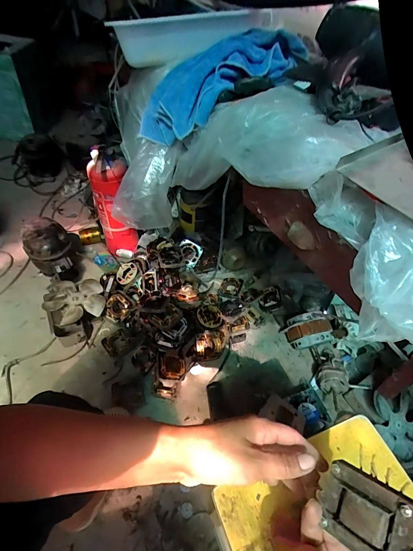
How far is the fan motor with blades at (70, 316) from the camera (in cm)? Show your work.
Opposite edges: (69, 281), (69, 347)
Physical span: about 21.5 cm
Span in pixels = 347 - 281 = 66 px
Focal length: about 300 px
Depth = focal length * physical span / span in pixels = 300 * 21.5 / 66 = 97.7 cm
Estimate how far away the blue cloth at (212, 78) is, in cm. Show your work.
Opposite edges: (139, 134), (296, 35)
Physical span: about 33.4 cm
Span in pixels = sqrt((296 - 139)^2 + (134 - 35)^2) = 186 px
Depth = focal length * physical span / span in pixels = 300 * 33.4 / 186 = 53.9 cm
